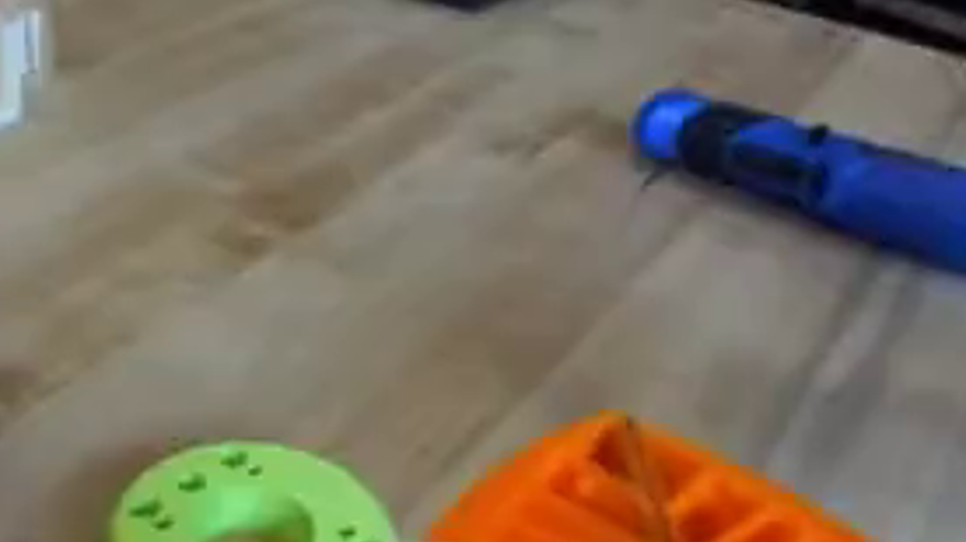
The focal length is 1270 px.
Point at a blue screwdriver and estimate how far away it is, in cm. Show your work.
Location: (845, 180)
Edge pixels: (834, 232), (862, 138)
Span in pixels = √((862 - 834)² + (232 - 138)²) = 98 px
Actual span ≈ 4.7 cm
Depth = focal length · actual span / span in pixels = 1270 · 4.7 / 98 = 60.9 cm
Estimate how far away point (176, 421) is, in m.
0.47
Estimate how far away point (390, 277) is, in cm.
57.2
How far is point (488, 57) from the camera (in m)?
0.81
